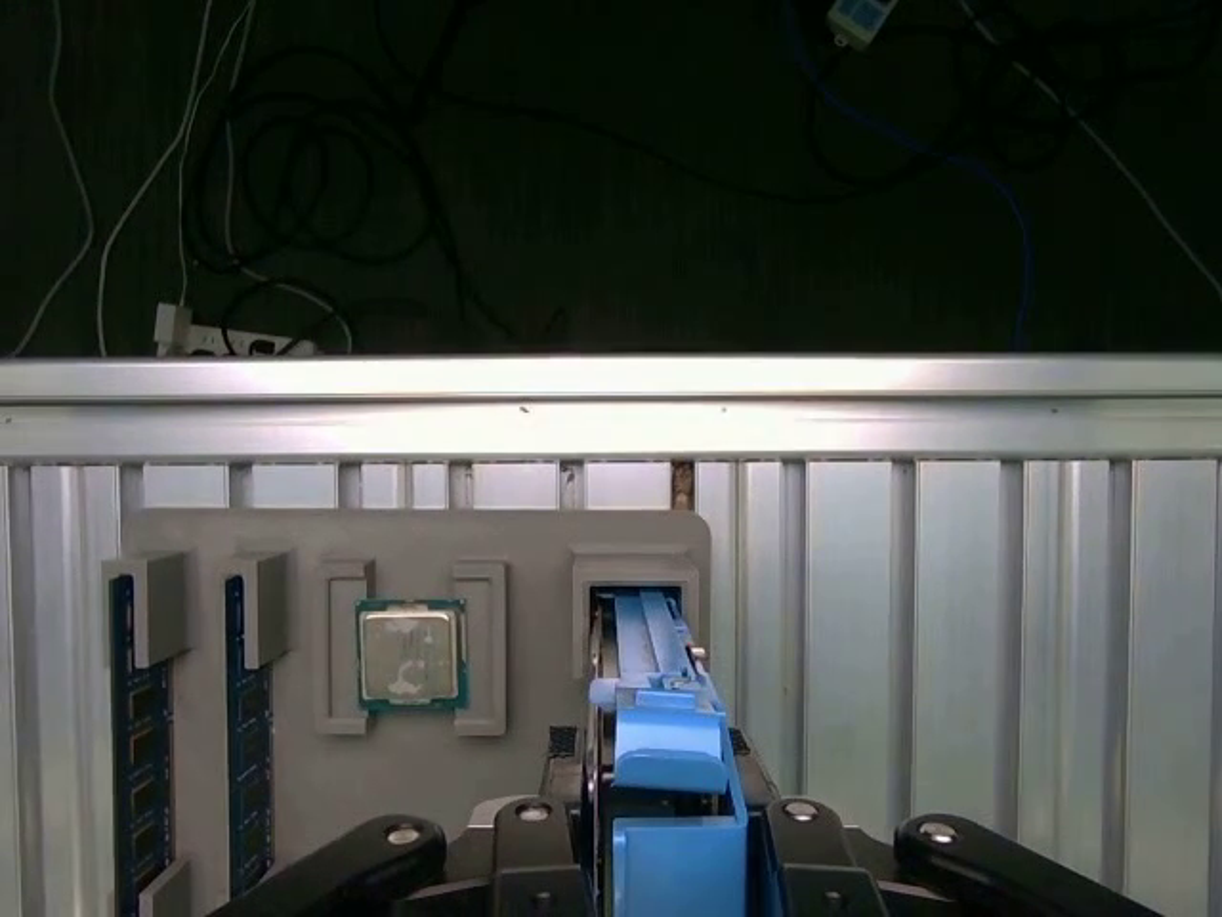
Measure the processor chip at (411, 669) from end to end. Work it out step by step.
True size ≈ 3.6 cm
Endpoints: (411, 602), (411, 707)
Size in the image = 707 − 602 = 105 px
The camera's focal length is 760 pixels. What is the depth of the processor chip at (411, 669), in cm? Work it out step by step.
Depth = focal length × true size ÷ size in the image = 760 × 3.6 ÷ 105 = 26.1 cm
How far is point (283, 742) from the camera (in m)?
0.266
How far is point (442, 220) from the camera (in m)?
1.099
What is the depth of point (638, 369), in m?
0.269
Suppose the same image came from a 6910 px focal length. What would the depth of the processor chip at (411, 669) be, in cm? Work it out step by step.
Depth = focal length × true size ÷ size in the image = 6910 × 3.6 ÷ 105 = 236.9 cm
